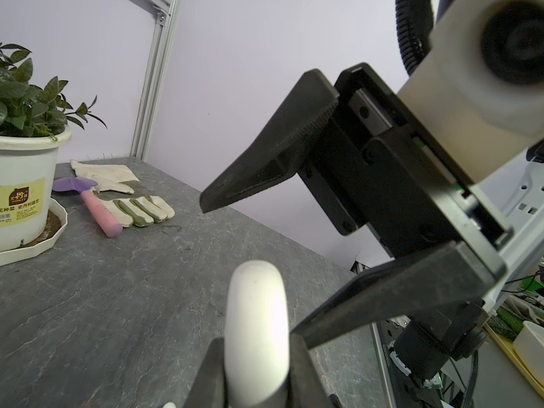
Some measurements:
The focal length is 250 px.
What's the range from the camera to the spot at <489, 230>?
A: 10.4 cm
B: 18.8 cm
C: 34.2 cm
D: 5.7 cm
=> A
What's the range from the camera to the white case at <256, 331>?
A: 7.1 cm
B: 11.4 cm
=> A
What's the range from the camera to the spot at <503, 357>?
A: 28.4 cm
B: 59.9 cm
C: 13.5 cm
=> B
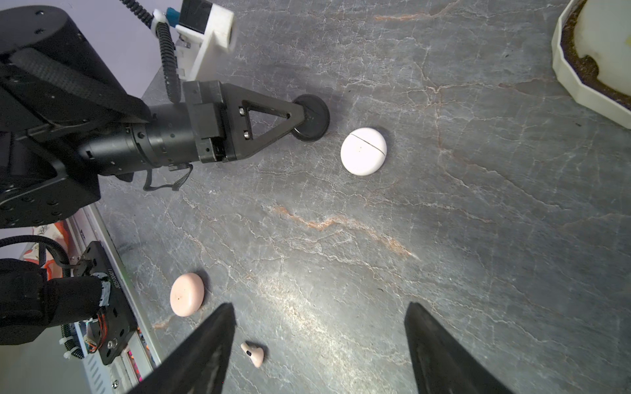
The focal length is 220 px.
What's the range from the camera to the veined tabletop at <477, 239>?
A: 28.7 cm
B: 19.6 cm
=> B
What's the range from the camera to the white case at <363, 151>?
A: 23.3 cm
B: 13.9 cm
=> A
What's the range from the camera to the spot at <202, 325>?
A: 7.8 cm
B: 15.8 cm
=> A
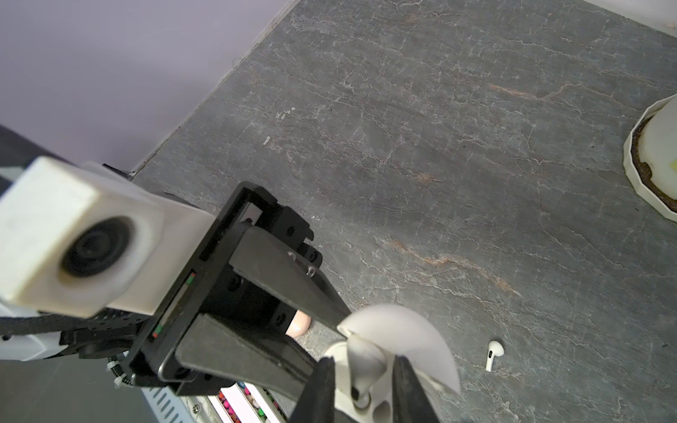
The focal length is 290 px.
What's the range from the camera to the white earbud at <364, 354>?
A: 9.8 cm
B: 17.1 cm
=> A
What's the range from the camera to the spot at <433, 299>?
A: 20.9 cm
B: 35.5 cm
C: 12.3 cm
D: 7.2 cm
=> B
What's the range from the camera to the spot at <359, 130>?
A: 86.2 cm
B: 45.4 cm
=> B
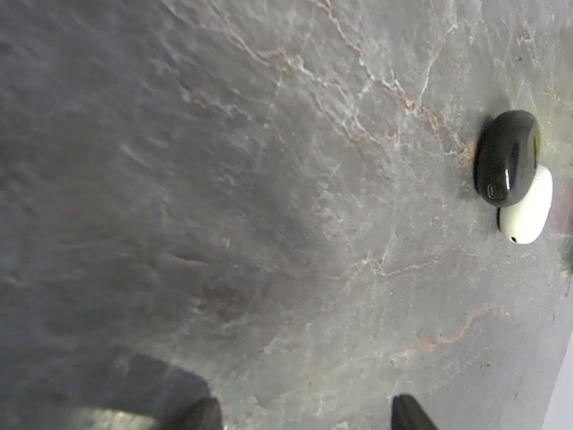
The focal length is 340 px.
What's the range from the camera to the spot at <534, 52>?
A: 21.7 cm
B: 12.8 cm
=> A
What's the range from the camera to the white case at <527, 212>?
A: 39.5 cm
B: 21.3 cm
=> B
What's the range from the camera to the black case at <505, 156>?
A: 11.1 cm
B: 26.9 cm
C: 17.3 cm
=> C
